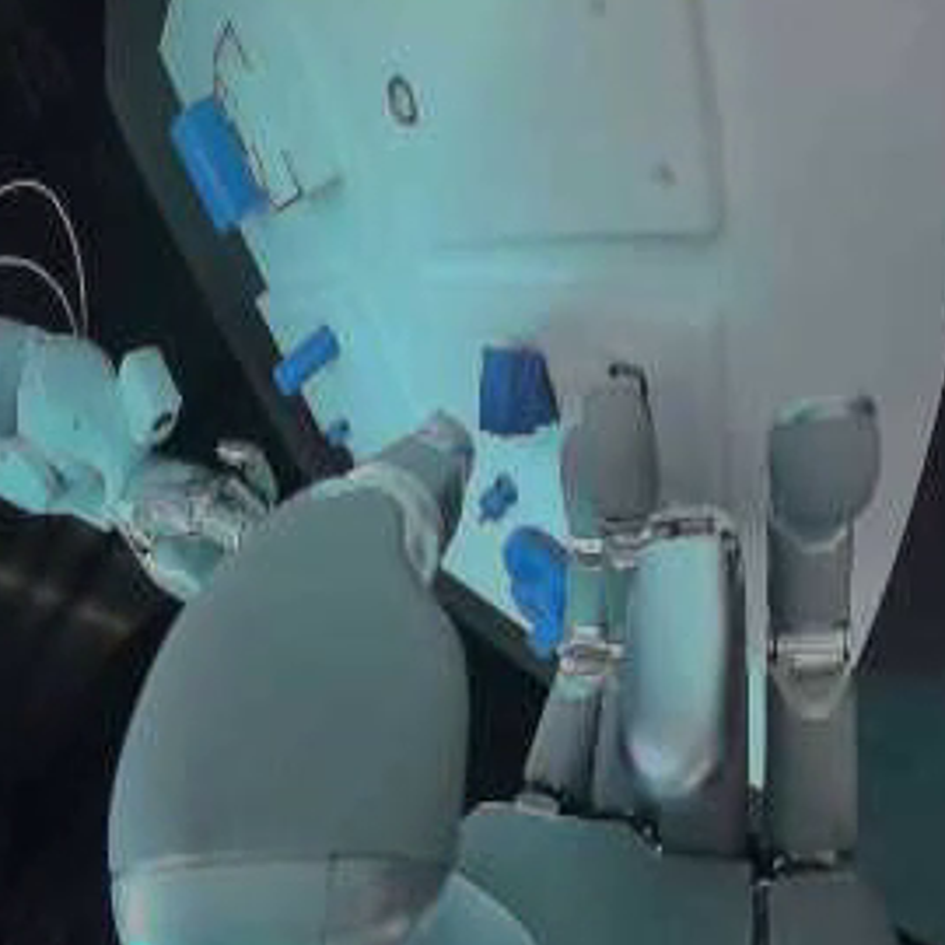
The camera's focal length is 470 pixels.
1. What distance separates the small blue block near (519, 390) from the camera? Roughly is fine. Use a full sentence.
The depth of the small blue block near (519, 390) is 0.15 m.
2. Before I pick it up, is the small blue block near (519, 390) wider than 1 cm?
yes
